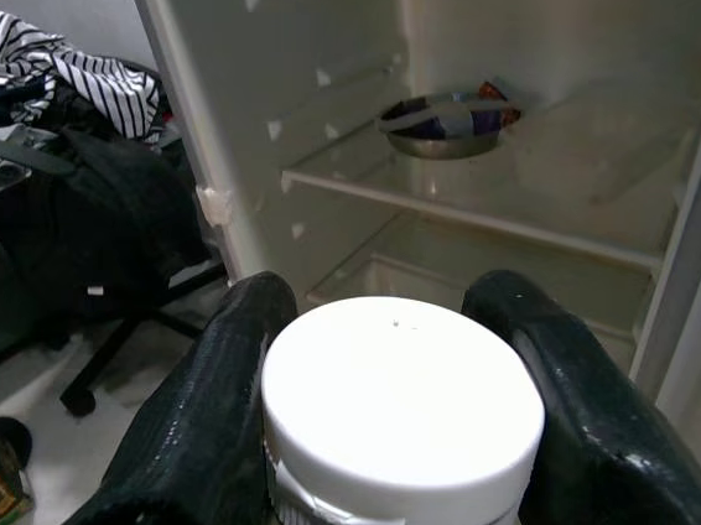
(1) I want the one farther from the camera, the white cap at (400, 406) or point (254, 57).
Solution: Point (254, 57).
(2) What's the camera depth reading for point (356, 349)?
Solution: 0.072 m.
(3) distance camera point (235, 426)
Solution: 0.059 m.
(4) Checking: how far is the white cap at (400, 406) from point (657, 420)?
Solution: 0.030 m.
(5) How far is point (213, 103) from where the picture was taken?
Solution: 0.470 m.
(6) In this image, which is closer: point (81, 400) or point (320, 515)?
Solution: Point (320, 515).
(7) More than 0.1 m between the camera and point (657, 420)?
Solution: No.
